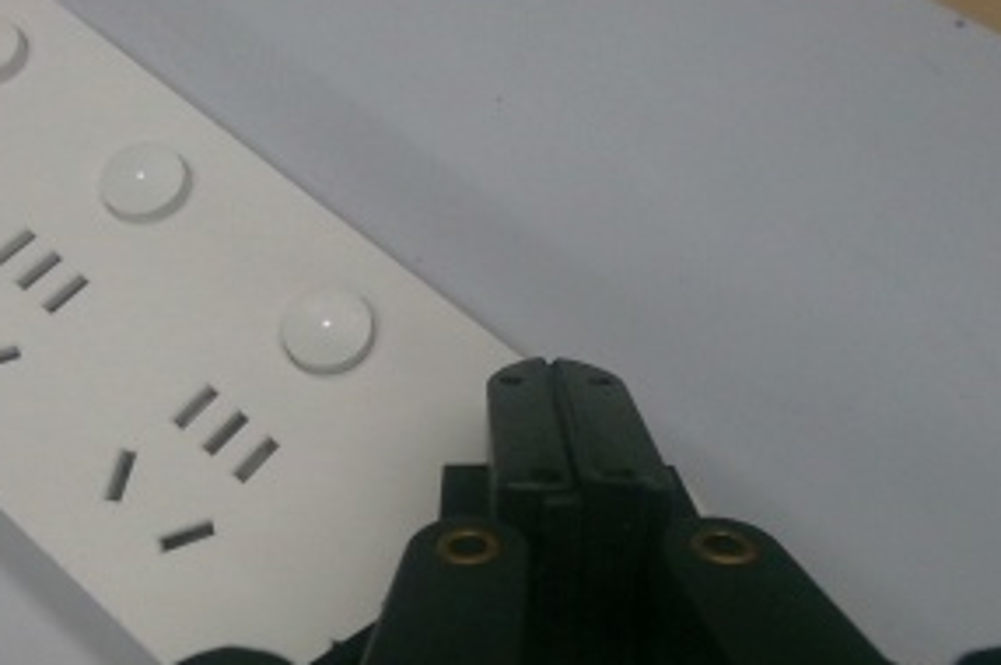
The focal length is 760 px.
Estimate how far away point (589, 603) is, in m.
0.073
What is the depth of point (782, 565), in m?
0.065
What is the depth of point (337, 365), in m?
0.117
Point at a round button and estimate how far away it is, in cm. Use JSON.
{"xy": [327, 330], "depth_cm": 11.8}
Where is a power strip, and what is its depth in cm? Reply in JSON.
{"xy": [166, 358], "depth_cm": 11.6}
